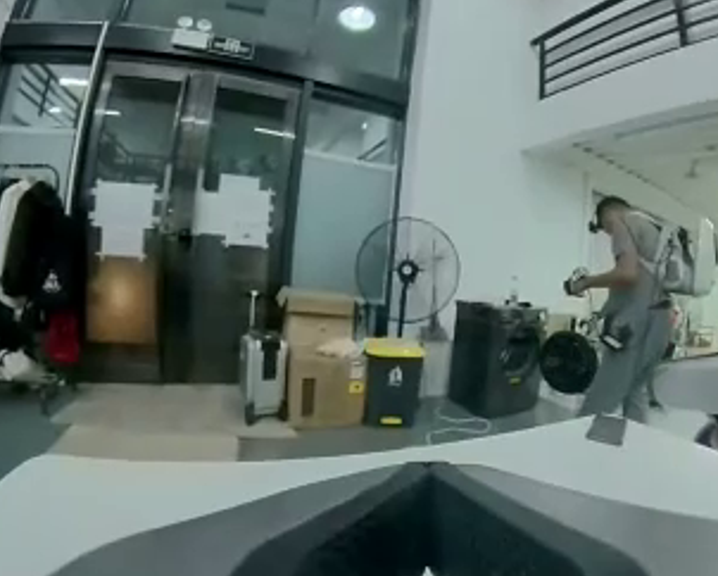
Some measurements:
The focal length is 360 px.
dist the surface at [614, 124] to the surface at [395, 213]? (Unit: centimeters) I get 201.8 centimeters.
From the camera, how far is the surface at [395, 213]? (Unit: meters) Close to 3.192 meters.
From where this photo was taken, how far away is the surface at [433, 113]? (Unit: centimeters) Somewhere near 290.5 centimeters.
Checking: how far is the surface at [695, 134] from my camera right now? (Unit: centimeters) Depth: 229.8 centimeters.
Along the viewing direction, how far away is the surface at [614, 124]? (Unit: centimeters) 228.2 centimeters or so.
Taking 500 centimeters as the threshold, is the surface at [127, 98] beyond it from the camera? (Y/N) N
